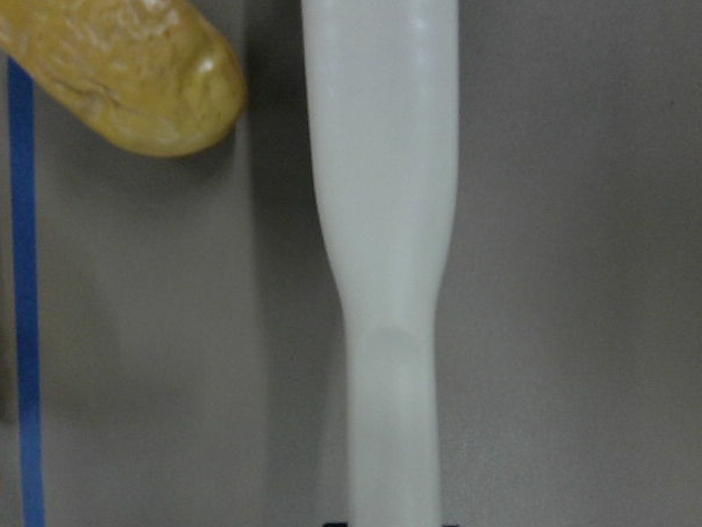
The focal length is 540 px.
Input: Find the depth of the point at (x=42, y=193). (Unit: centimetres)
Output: 22.2 centimetres
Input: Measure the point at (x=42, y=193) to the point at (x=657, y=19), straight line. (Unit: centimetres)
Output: 25.1 centimetres
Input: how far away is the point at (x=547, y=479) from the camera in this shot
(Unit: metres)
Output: 0.252 metres
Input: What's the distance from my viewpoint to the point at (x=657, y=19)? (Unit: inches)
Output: 8.1 inches
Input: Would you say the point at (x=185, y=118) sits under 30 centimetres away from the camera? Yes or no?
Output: yes
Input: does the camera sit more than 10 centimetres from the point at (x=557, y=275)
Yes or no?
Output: yes
